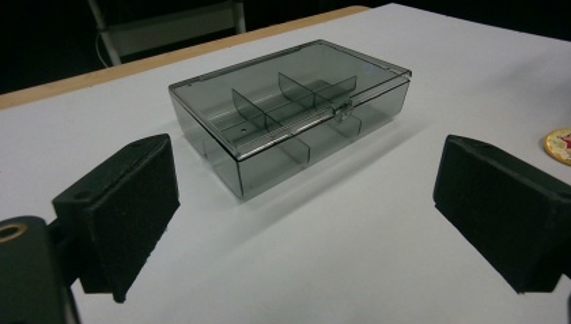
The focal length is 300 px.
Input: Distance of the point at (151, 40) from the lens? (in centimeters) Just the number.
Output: 158.4
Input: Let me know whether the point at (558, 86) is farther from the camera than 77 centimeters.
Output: nope
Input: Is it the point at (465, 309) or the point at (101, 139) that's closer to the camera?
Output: point at (465, 309)
